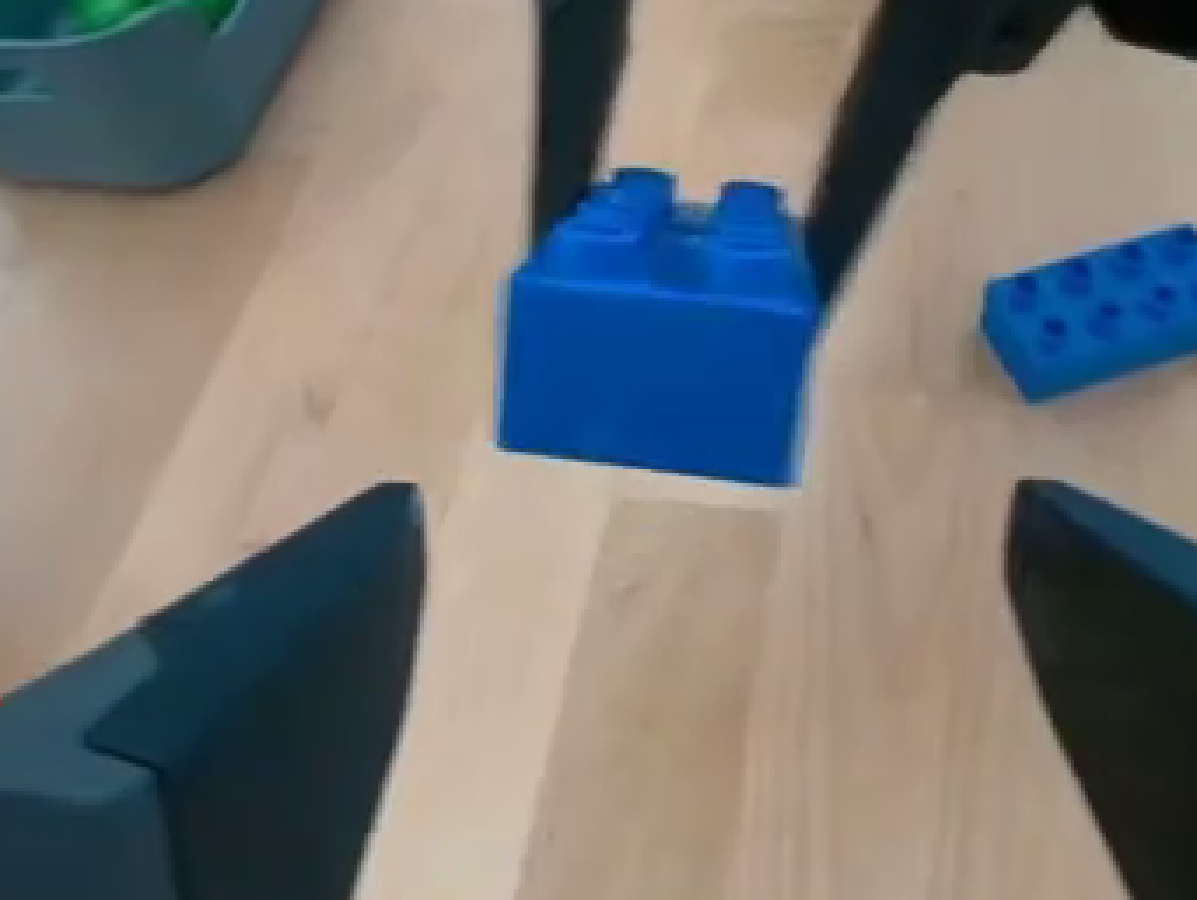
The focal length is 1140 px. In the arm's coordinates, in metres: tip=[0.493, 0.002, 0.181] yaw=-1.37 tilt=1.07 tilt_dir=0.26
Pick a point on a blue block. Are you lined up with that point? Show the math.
Blue block: pixel (663, 313)
Spot straight below the gripper: below the picture
Gap right in the picture ~ -0.004 m
Gap up in the picture ~ 0.022 m
Picture right, in the arm's axes = (cos(yaw), sin(yaw)) = (cos(-1.37), sin(-1.37)) = (0.199, -0.980)
Picture up, in the arm's axes = (-sin(yaw), cos(yaw)) = (0.980, 0.199)
Move = gap right * picture right + gap up * picture up = -0.004 * (0.199, -0.980) + 0.022 * (0.980, 0.199) = (0.021, 0.008) m
New position = tip + move = (0.493, 0.002) + (0.021, 0.008) = (0.514, 0.010) m
Length of the move = sqrt(0.021**2 + 0.008**2) = 0.022 m
Lined up (within 0.02 m)? 0.022 >= 0.02, so no
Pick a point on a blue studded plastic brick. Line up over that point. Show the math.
Blue studded plastic brick: pixel (1132, 306)
Spot straight below the gripper: below the picture
Gap right in the picture ~ 0.115 m
Gap up in the picture ~ 0.156 m
Picture right, in the arm's axes = (cos(yaw), sin(yaw)) = (cos(-1.37), sin(-1.37)) = (0.199, -0.980)
Picture up, in the arm's axes = (-sin(yaw), cos(yaw)) = (0.980, 0.199)
Move = gap right * picture right + gap up * picture up = 0.115 * (0.199, -0.980) + 0.156 * (0.980, 0.199) = (0.176, -0.082) m
New position = tip + move = (0.493, 0.002) + (0.176, -0.082) = (0.669, -0.080) m
Length of the move = sqrt(0.176**2 + (-0.082)**2) = 0.194 m
Lined up to begin with (within 0.02 m)? 0.194 >= 0.02, so no
